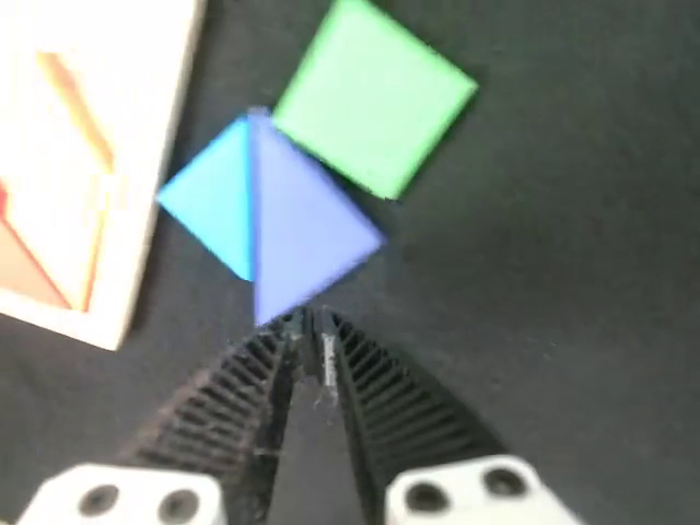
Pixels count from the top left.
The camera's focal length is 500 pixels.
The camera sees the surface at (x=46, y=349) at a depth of 165 millimeters.
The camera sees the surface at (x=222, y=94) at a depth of 129 millimeters.
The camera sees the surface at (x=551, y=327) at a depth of 157 millimeters.
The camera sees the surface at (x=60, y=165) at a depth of 136 millimeters.
